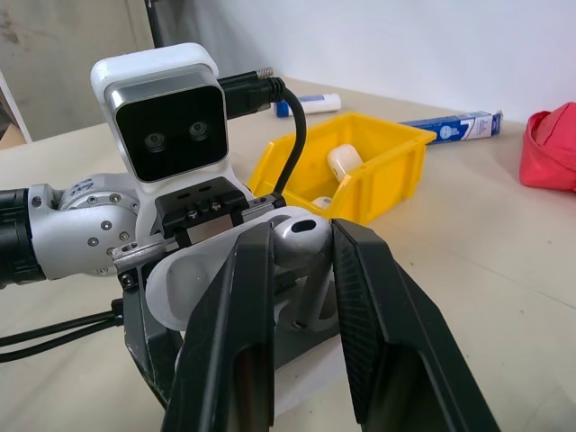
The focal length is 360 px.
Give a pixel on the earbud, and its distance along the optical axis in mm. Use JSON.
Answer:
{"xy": [301, 238], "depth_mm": 93}

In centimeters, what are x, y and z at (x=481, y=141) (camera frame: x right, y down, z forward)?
(32.5, -12.1, 57.7)

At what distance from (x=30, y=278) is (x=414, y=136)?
40.9 centimetres

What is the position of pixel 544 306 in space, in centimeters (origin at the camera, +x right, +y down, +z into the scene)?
(22.1, 7.8, 29.5)

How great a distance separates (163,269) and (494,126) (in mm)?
643

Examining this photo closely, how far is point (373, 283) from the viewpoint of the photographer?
6.6 cm

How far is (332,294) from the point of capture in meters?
0.111

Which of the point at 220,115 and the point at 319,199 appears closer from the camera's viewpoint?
the point at 220,115

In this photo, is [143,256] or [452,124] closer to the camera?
[143,256]

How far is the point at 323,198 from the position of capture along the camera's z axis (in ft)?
1.336

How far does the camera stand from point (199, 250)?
108 mm

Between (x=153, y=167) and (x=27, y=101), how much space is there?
116.8 centimetres

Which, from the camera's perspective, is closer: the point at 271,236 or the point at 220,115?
the point at 271,236

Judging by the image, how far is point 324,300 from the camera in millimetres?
108

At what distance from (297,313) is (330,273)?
0.051 feet

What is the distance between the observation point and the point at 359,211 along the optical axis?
369mm

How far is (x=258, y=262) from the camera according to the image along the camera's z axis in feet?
0.236

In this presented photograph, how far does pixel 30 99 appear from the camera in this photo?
1.027m
